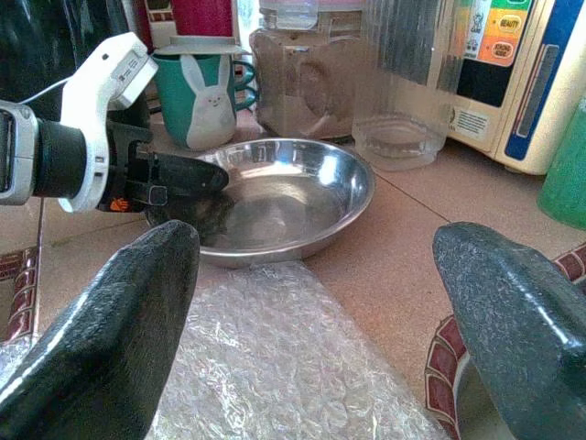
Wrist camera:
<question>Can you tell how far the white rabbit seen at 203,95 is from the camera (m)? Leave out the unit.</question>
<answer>0.350</answer>
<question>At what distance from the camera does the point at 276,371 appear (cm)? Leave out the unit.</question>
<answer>15.6</answer>
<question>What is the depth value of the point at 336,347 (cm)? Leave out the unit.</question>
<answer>16.5</answer>
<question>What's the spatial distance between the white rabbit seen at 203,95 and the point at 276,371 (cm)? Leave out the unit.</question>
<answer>27.7</answer>
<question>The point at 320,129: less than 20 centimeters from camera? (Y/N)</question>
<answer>N</answer>
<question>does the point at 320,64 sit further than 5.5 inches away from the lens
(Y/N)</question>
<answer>Y</answer>
